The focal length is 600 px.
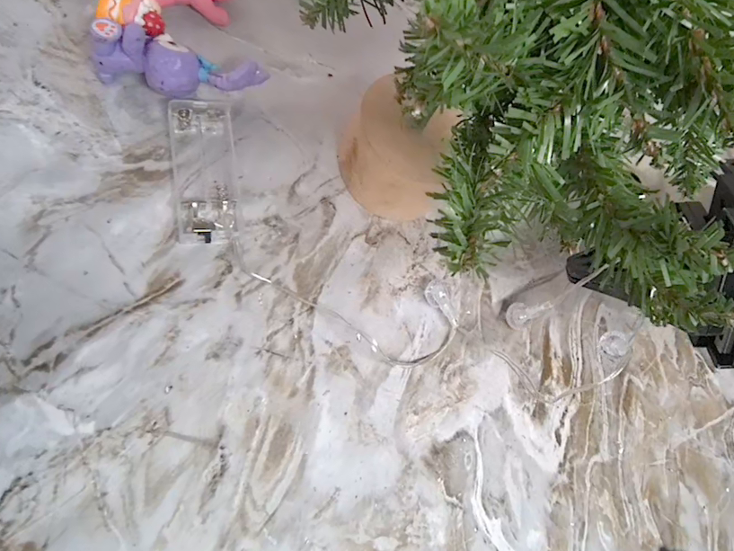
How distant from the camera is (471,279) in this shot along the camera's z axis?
39.4 cm

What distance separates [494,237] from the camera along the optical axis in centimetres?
18.0

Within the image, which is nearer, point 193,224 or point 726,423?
point 193,224

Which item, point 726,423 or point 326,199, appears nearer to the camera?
point 326,199

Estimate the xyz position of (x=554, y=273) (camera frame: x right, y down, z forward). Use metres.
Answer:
(0.136, -0.001, 0.420)

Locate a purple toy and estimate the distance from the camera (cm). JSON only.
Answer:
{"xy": [163, 58], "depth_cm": 34.5}

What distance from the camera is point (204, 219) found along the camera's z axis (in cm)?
35.1

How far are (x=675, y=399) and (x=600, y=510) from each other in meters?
0.10

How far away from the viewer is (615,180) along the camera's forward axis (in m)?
0.23

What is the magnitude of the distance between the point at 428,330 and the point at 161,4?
25.0 cm

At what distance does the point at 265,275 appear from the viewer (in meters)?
0.35

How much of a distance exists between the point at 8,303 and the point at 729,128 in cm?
31.3

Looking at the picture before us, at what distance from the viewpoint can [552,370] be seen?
1.279 feet

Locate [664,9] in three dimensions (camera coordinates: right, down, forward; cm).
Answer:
(9.4, -7.8, 17.6)

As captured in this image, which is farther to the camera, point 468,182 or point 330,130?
point 330,130

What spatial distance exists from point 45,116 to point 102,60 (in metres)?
0.04

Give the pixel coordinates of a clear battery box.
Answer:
(202, 171)

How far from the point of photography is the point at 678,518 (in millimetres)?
381

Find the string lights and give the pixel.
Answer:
[437, 297]

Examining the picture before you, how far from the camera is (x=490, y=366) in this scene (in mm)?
376
